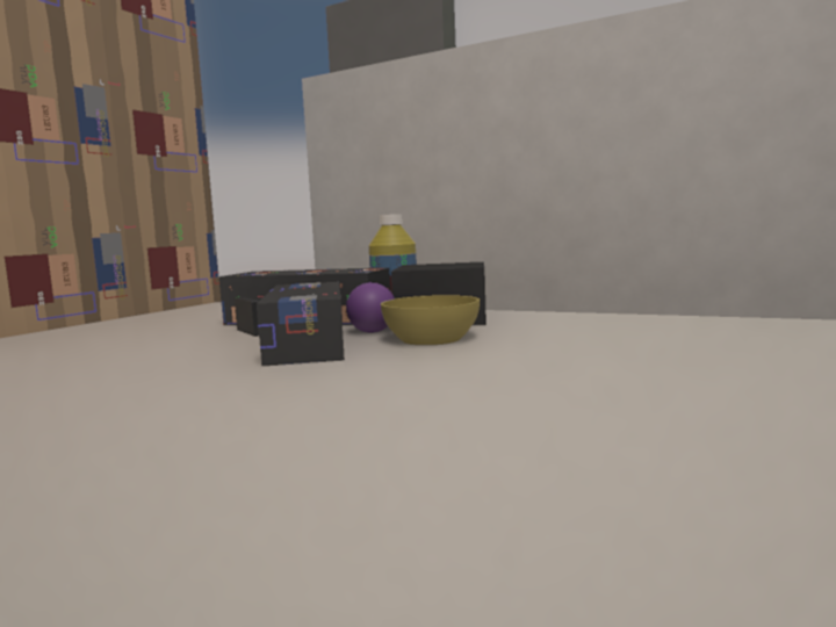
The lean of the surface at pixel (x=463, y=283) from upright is 0 deg.
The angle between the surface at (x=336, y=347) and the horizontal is 90 deg.
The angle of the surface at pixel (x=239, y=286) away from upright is 0 deg.
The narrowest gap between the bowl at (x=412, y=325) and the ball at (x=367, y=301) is 1.1 centimetres.
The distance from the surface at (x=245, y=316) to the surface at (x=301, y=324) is 19.8 centimetres.
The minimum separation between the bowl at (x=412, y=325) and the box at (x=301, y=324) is 3.9 centimetres.
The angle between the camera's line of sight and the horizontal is 8 deg.
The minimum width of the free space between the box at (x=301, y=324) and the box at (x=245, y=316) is 1.7 centimetres.
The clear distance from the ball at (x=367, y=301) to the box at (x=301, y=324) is 0.5 centimetres.
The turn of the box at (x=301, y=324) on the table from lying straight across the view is 82 deg.
